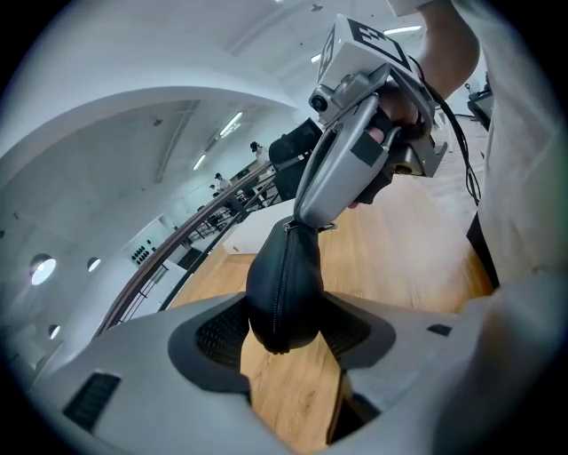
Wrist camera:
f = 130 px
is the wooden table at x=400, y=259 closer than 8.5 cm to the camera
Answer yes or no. no
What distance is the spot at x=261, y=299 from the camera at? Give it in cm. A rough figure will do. 9 cm
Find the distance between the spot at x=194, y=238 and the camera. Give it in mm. 4908 mm
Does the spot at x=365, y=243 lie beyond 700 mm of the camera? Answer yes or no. no
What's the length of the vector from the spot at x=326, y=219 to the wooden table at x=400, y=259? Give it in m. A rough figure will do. 0.21 m
